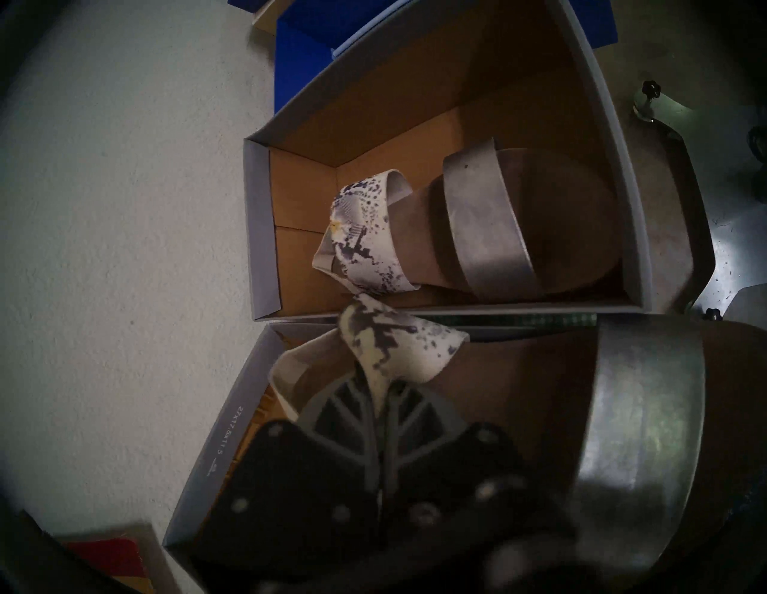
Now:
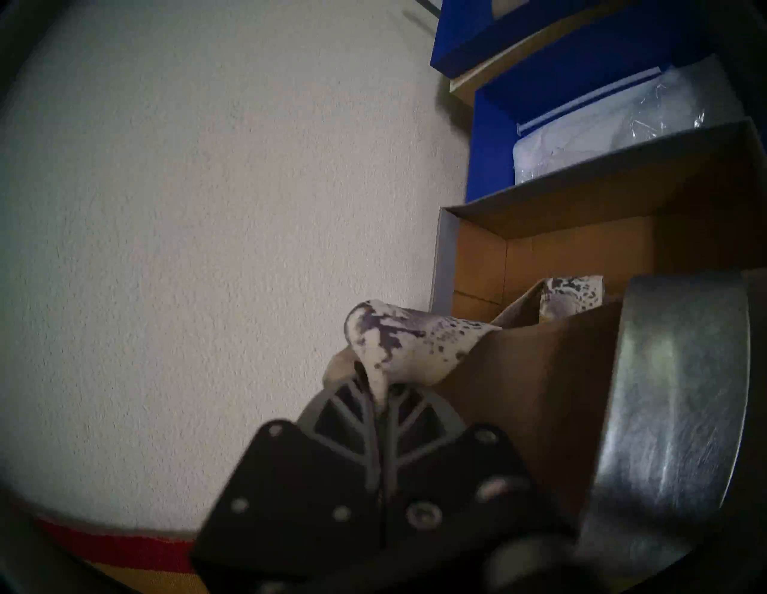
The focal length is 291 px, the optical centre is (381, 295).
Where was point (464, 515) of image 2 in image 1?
on the gripper
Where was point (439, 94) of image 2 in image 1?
[252, 33]
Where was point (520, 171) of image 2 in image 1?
hidden
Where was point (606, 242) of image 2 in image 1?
[420, 145]
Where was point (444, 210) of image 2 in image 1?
[248, 141]
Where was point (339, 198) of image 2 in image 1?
[132, 152]
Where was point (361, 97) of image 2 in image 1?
[157, 49]
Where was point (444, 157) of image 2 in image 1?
[262, 95]
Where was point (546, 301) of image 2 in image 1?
[335, 206]
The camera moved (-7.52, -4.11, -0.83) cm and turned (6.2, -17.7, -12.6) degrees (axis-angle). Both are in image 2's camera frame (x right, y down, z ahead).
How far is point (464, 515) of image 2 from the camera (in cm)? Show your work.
In image 1: it moves with the camera, so can't triangulate
Depth by eye ≈ 5.1 cm
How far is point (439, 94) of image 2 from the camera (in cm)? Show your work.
In image 1: (252, 33)
Lens distortion: too large to triangulate
Depth by eye ≈ 42.0 cm
